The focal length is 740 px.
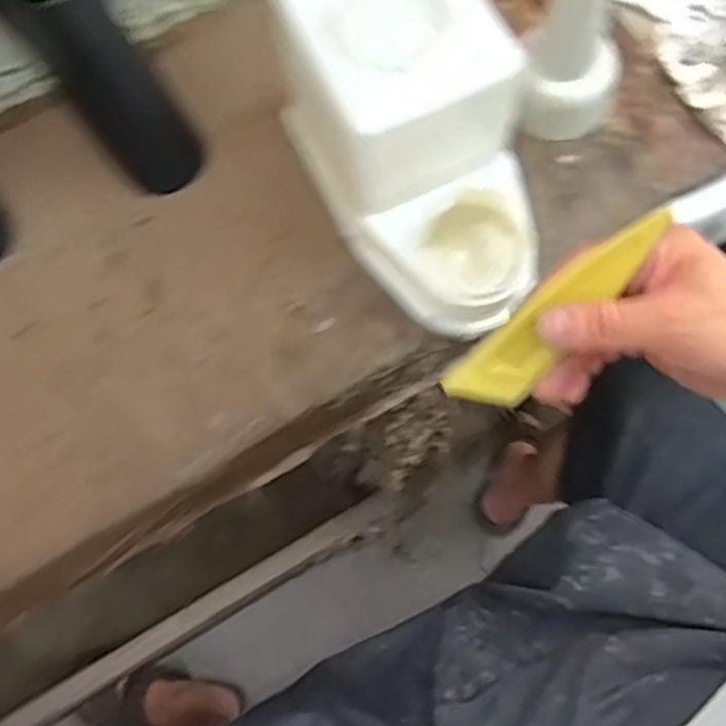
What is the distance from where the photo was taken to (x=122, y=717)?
1.00 metres

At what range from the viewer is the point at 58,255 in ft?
1.61

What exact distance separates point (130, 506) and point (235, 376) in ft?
0.33

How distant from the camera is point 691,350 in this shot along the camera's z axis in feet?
1.07

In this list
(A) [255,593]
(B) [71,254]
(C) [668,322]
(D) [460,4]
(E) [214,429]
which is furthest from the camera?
(A) [255,593]

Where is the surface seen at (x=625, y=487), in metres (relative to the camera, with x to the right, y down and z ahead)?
(0.223, 0.107, 0.621)

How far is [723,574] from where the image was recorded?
0.54 metres

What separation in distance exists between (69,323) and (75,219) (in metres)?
0.07

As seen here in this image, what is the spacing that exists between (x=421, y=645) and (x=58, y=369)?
1.338ft

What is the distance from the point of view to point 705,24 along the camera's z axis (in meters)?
0.52

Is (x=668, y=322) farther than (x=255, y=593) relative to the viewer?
No

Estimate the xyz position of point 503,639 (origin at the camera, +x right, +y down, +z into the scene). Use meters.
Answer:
(0.123, 0.242, 0.634)

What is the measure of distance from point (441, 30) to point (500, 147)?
0.09 m

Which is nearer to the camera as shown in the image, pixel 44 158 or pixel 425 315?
pixel 425 315

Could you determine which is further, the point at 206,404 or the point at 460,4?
the point at 206,404

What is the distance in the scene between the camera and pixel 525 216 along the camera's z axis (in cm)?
45.1

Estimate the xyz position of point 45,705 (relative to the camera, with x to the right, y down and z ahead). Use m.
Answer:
(-0.402, 0.436, 0.926)

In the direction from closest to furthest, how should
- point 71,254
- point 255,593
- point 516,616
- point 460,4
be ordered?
1. point 460,4
2. point 71,254
3. point 516,616
4. point 255,593

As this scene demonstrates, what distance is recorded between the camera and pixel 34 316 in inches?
18.80

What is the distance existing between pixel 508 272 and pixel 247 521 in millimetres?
766

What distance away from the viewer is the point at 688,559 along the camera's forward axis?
0.56m

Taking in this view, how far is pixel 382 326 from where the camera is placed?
1.535 feet

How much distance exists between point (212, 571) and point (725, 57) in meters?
0.88
